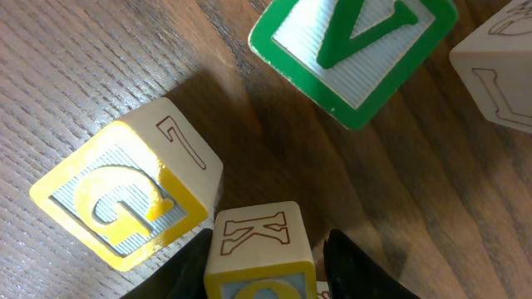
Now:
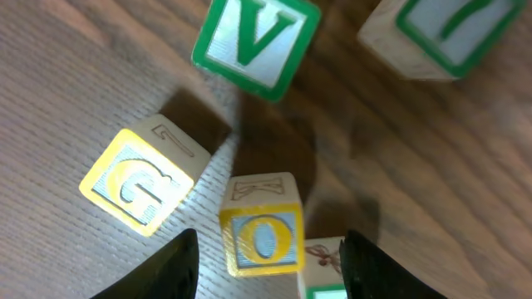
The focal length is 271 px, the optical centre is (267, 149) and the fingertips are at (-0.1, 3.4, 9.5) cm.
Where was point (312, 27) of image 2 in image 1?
[438, 37]
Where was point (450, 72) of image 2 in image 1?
out of view
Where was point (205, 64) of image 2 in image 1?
[267, 52]
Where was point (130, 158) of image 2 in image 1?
[120, 164]
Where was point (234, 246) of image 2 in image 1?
out of view
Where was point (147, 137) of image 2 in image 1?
[149, 136]
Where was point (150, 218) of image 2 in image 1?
[133, 250]
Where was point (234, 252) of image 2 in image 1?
out of view
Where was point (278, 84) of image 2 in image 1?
[363, 106]
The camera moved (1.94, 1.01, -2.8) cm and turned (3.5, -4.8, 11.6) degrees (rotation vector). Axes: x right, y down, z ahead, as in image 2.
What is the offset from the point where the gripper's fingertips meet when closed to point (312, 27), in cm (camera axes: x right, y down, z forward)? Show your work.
Match in image 1: (438, 37)
Lens distortion: small
Without the rotation = (438, 37) rotated by (-3.5, 4.8, -11.6) degrees = (440, 15)
Disparity in x = 440 - 312 = 128 px
Pixels from centre = 440 - 267 = 173 px
Depth = (focal length * move right - pixels from centre * move ahead) / disparity = (271 * 1.94 - 173 * (-2.8)) / 128 = (525.74 - (-484.4)) / 128 = 1010.14 / 128 = 7.9 cm
Right of the camera = (x - centre x) * depth / focal length = (312 - 267) * 7.9 / 271 = 1.3 cm
Down from the camera = (y - centre y) * depth / focal length = (27 - 149) * 7.9 / 271 = -3.6 cm
Offset = (right, down, depth) - fingertips = (1.3, -3.6, 7.9) - (-0.1, 3.4, 9.5) = (1.4, -7.0, -1.6) cm
Would closing now pinch that exact spot? no
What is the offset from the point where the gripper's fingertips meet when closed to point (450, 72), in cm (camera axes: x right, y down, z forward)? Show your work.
Match in image 1: out of view, so can't triangulate
Depth: about 8.4 cm
Right of the camera = (x - centre x) * depth / focal length = (450 - 267) * 8.4 / 271 = 5.7 cm
Down from the camera = (y - centre y) * depth / focal length = (72 - 149) * 8.4 / 271 = -2.4 cm
Offset = (right, down, depth) - fingertips = (5.7, -2.4, 8.4) - (-0.1, 3.4, 9.5) = (5.8, -5.8, -1.1) cm
Would closing now pinch that exact spot? no
